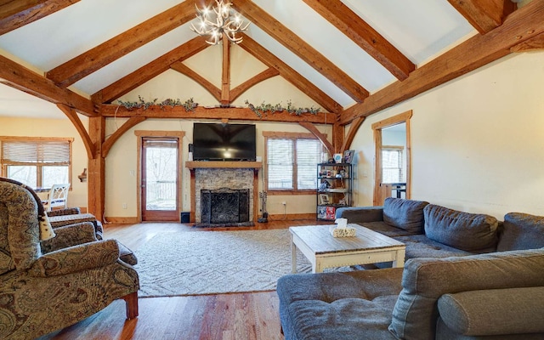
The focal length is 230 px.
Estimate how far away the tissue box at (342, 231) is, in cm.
231.6
